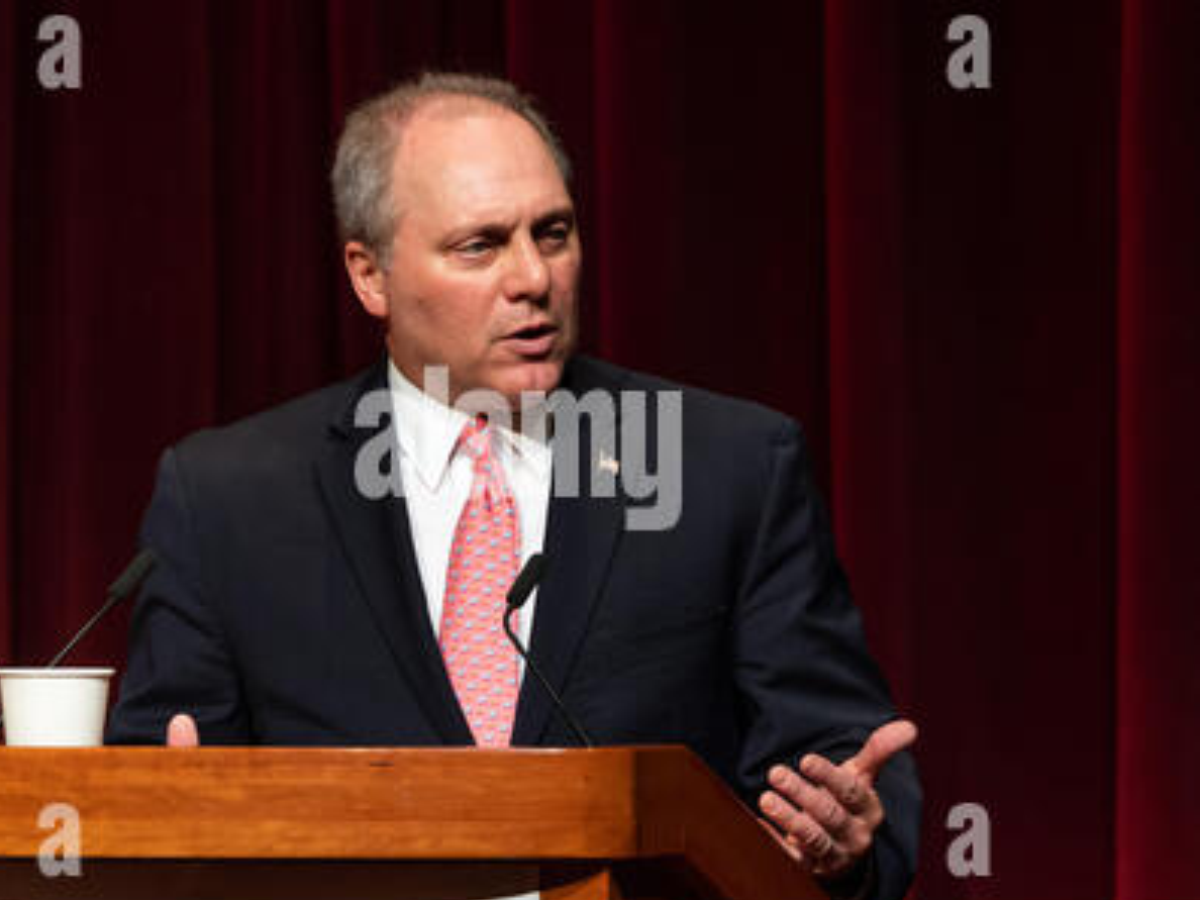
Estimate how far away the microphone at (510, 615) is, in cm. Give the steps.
Opposite edges: (532, 554), (584, 746)
True span parallel to the image plane ≈ 14.0 cm
Span in the image = sqrt((584 - 532)^2 + (746 - 554)^2) = 199 px
Focal length ≈ 11050 px
Distance = focal length * true span / span in the image = 11050 * 14.0 / 199 = 777.4 cm
